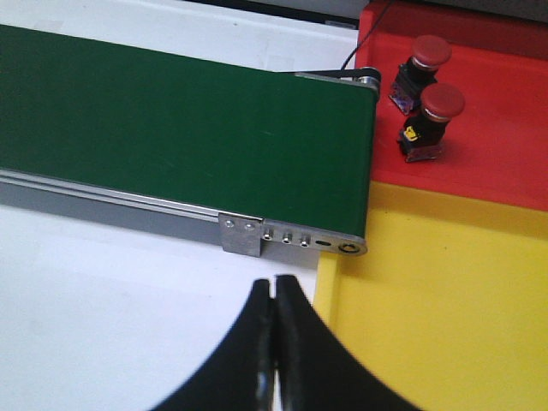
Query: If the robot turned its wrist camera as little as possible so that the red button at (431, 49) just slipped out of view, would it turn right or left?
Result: left
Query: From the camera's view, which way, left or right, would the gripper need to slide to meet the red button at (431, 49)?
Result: right
